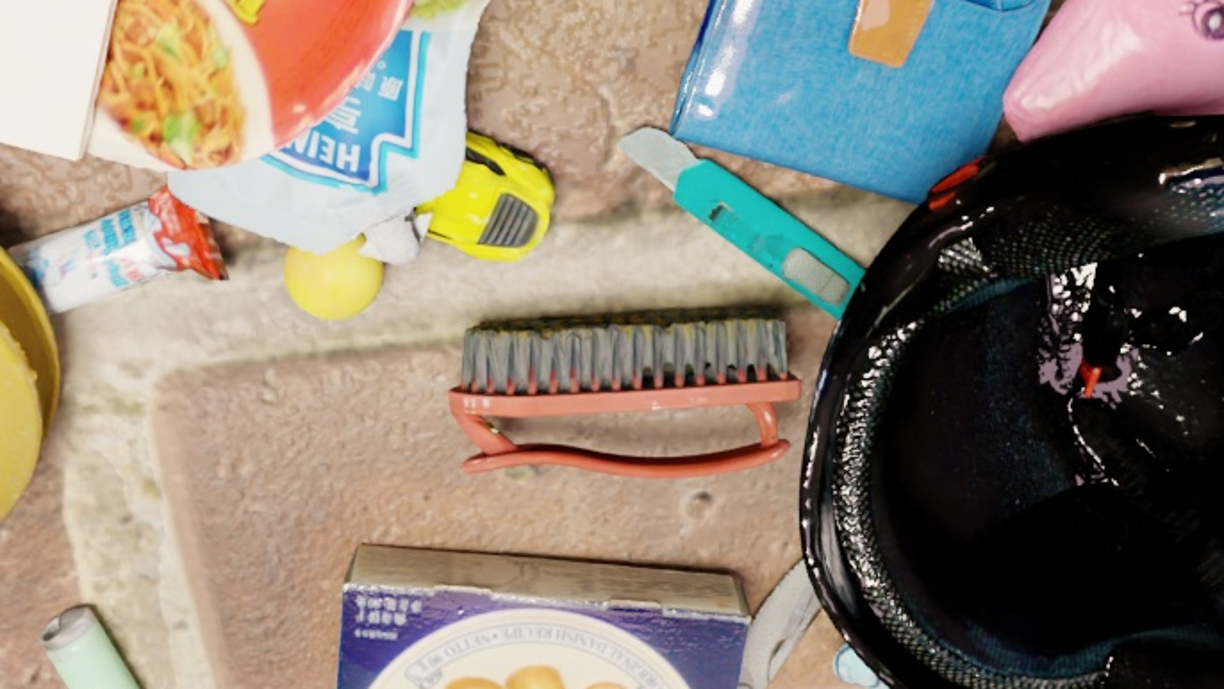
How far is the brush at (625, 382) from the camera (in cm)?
69.5
